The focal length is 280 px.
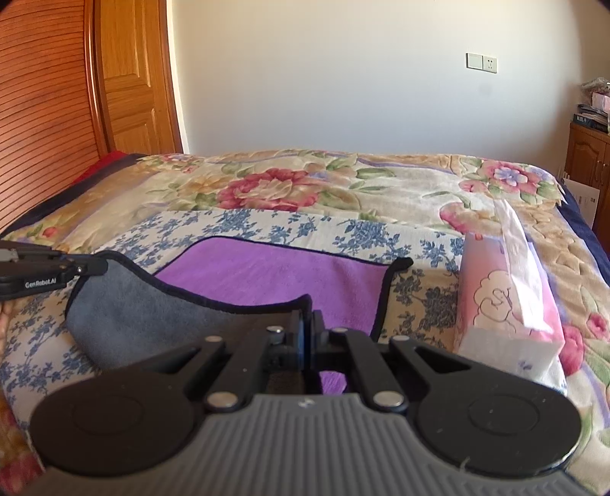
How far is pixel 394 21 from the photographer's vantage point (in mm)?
1064

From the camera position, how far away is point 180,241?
16.99 inches

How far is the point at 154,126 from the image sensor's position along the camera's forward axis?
1.571 metres

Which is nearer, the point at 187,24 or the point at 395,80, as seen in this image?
the point at 395,80

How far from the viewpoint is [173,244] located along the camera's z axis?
0.426 metres

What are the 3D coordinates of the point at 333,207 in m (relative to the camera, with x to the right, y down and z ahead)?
(0.052, -0.085, 0.564)

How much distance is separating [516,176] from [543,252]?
37.1 centimetres

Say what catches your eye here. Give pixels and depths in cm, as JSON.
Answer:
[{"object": "tissue box", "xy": [507, 301], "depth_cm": 18.0}, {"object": "wall socket", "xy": [482, 63], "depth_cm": 101.1}]

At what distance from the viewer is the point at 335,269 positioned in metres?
0.332

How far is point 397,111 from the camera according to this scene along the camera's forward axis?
1.345m

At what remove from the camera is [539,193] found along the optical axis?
0.540 meters

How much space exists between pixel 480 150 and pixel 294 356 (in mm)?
1626

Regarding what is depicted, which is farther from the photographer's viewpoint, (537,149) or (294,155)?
(537,149)

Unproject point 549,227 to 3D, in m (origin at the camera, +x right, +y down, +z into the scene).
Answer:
(0.493, -0.046, 0.417)

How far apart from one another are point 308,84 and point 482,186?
4.004 ft

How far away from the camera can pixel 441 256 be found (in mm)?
349

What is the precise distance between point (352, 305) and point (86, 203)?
2.585 ft

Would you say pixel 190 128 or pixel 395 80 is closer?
pixel 395 80
